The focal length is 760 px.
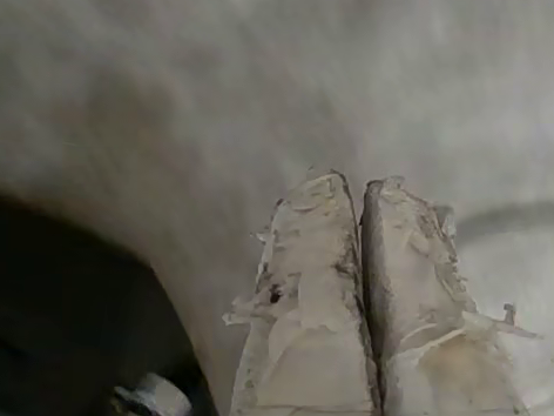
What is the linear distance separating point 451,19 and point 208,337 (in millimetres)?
300

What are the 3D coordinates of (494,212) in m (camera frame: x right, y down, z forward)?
(0.149, 0.003, 0.515)

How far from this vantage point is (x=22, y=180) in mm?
502

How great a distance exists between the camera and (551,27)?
440mm

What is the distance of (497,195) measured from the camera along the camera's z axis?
1.665 feet

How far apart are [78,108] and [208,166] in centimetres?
8.8

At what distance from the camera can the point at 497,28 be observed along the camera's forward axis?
1.444ft

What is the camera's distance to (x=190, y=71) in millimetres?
457

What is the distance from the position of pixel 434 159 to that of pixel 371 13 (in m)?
0.107

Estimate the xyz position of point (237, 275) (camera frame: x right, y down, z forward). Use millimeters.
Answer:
(-29, 50, 552)

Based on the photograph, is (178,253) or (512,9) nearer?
(512,9)

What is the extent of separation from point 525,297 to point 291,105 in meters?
0.238

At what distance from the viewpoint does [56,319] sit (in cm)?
37.3

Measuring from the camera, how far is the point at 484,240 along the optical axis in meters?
0.529

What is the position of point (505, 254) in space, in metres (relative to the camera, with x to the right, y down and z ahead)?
(0.163, 0.034, 0.536)

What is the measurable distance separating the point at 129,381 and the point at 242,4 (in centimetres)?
21.7

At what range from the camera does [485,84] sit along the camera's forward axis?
1.511 ft

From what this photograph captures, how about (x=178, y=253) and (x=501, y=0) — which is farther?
(x=178, y=253)

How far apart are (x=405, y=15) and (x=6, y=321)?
0.271 meters

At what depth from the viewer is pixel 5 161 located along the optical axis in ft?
1.622
